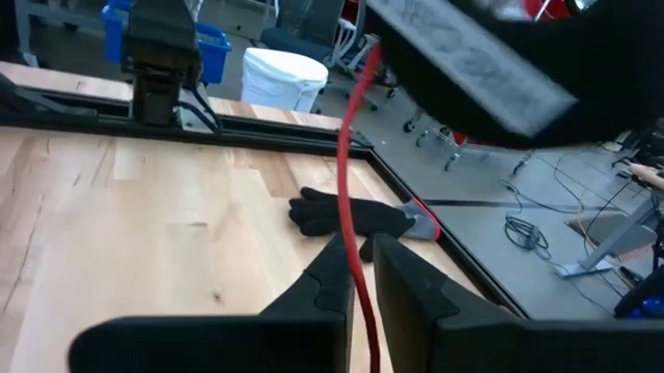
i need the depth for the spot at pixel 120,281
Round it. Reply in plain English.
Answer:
The spot at pixel 120,281 is at a depth of 27 centimeters.
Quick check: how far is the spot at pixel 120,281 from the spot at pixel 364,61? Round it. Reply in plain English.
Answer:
A string stretched from the spot at pixel 120,281 to the spot at pixel 364,61 would measure 341 centimeters.
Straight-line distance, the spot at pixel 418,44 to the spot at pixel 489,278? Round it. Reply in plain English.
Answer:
The Euclidean distance from the spot at pixel 418,44 to the spot at pixel 489,278 measures 43 centimeters.
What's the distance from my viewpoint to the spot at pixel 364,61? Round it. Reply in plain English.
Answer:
The spot at pixel 364,61 lies at roughly 337 centimeters from the camera.
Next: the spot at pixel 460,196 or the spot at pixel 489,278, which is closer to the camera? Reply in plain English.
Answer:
Between the spot at pixel 489,278 and the spot at pixel 460,196, the nearer to the camera turns out to be the spot at pixel 489,278.
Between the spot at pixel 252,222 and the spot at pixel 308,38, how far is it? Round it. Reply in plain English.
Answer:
The estimated distance from the spot at pixel 252,222 to the spot at pixel 308,38 is 264 centimeters.
